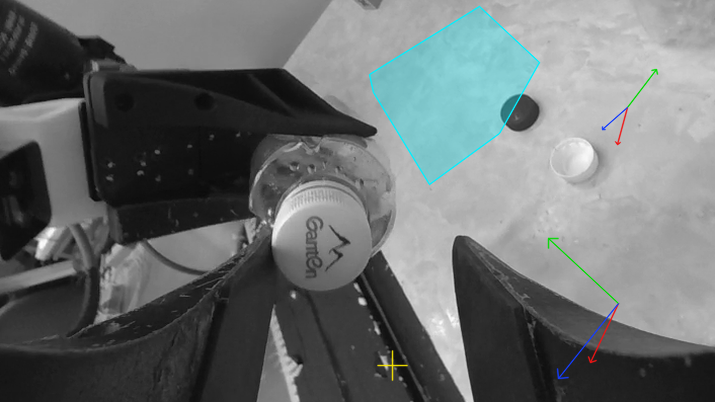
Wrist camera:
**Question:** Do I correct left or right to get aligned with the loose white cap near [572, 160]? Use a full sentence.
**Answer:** In the photo, the loose white cap near [572, 160] is found to the right of the gripper.

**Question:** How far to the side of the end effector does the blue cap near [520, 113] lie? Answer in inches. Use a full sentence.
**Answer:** The arm's lateral step to align the jaws with the blue cap near [520, 113] is 4.8 inches right.

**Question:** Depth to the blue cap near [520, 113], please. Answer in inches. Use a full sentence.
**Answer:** The blue cap near [520, 113] sits 14.2 inches from the camera.

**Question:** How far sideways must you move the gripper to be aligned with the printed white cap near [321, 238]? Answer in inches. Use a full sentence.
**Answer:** The sideways correction needed to align the end effector with the printed white cap near [321, 238] is 0.5 inches left.

